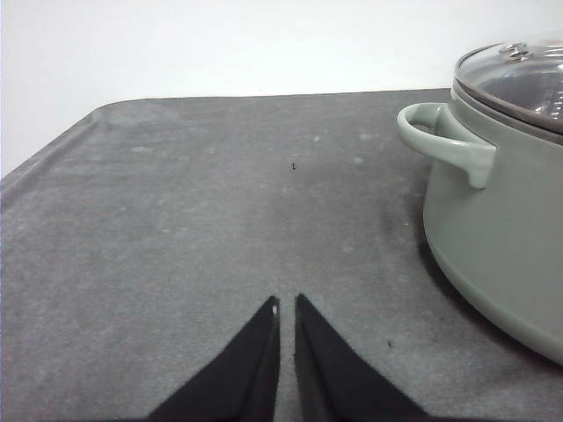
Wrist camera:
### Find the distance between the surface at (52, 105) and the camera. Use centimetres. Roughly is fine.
Around 72 cm.

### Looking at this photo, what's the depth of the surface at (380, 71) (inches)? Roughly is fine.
27 in, roughly.

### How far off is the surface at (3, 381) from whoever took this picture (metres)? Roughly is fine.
About 0.24 m.

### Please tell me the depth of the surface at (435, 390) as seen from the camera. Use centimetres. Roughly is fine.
The camera is 23 cm from the surface at (435, 390).

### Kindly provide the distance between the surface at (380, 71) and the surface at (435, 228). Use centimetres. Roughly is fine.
Looks like 48 cm.

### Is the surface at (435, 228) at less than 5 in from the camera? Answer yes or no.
No

